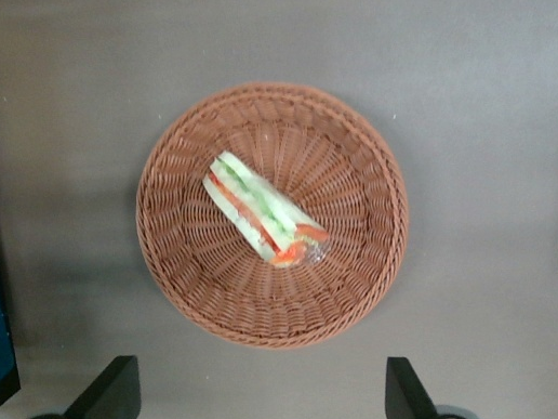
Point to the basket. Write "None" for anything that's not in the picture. x=246, y=291
